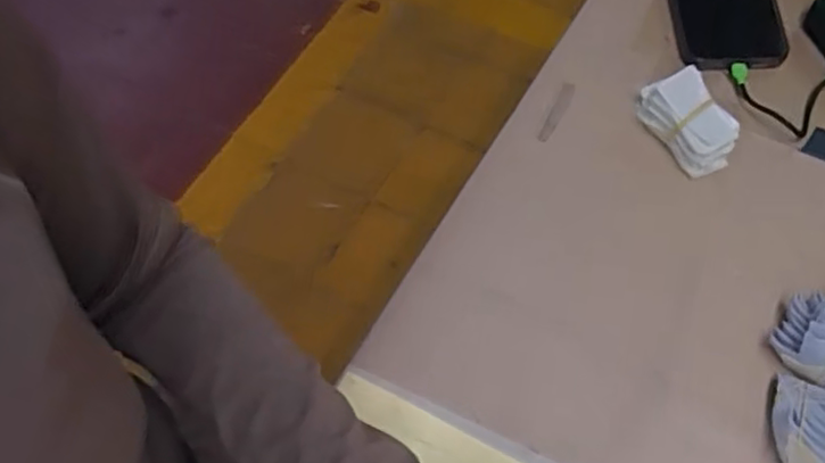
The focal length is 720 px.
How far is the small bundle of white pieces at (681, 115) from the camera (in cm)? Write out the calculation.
Edges: (655, 81), (723, 168)
Actual size: about 7.6 cm
Apparent size = sqrt((723 - 655)^2 + (168 - 81)^2) = 110 px
Distance = focal length * actual size / apparent size = 720 * 7.6 / 110 = 49.7 cm
